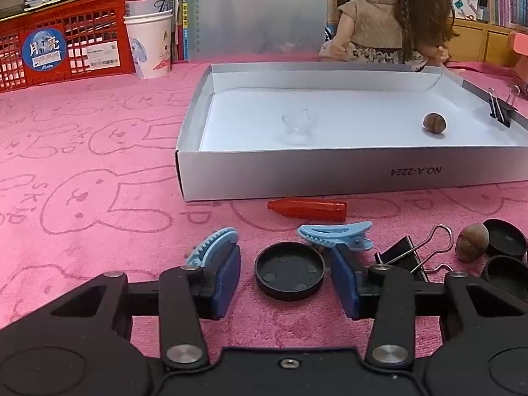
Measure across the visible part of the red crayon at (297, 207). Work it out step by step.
Actual span ≈ 4.6 cm
Endpoints: (267, 205), (346, 212)
Span in pixels = √((346 − 267)² + (212 − 205)²) = 79 px
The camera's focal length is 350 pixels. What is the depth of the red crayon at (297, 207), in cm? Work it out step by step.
Depth = focal length × actual span / span in pixels = 350 × 4.6 / 79 = 20.4 cm
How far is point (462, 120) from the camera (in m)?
0.346
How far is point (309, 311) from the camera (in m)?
0.149
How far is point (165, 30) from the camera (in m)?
0.474
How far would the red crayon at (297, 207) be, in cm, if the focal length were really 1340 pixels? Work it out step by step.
Depth = focal length × actual span / span in pixels = 1340 × 4.6 / 79 = 78.0 cm
